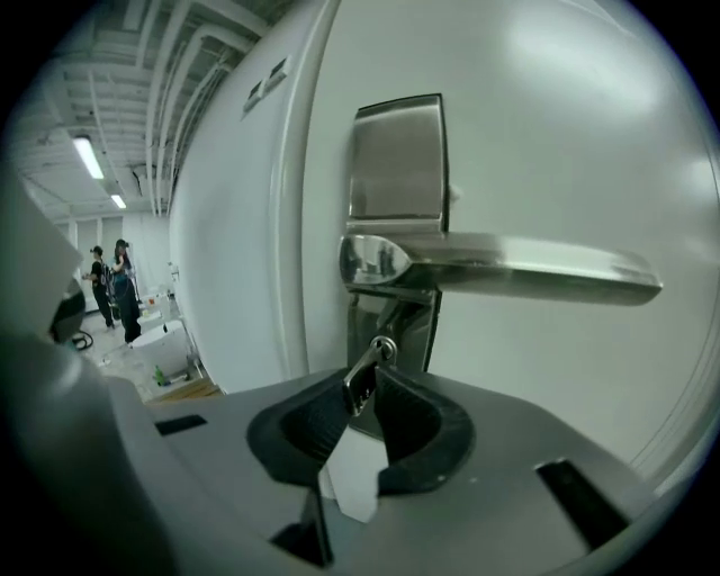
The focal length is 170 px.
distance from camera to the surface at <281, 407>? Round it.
Depth: 6 centimeters.
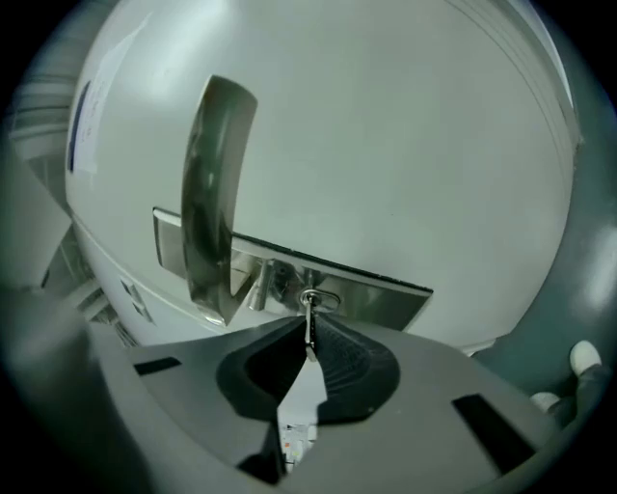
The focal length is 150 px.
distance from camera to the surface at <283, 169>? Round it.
Depth: 13 centimeters.
